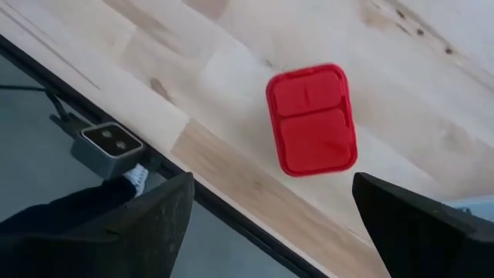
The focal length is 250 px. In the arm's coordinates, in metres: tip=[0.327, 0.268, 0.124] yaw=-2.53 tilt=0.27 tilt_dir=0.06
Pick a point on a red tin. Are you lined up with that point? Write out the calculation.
Red tin: at (310, 120)
Spot straight below the gripper: (287, 153)
Offset right in the image ~ 0.014 m
Offset up in the image ~ 0.021 m
Image right, in the arm's axes = (cos(yaw), sin(yaw)) = (cos(-2.53), sin(-2.53)) = (-0.819, -0.574)
Image up, in the arm's axes = (-sin(yaw), cos(yaw)) = (0.574, -0.819)
Move = offset right * image right + offset up * image up = 0.014 * (-0.819, -0.574) + 0.021 * (0.574, -0.819) = (0.001, -0.025) m
Target = tip + move = (0.327, 0.268) + (0.001, -0.025) = (0.328, 0.243) m
Length of the move = sqrt(0.001**2 + (-0.025)**2) = 0.025 m
Lined up (within 0.02 m)? 0.025 >= 0.02, so no
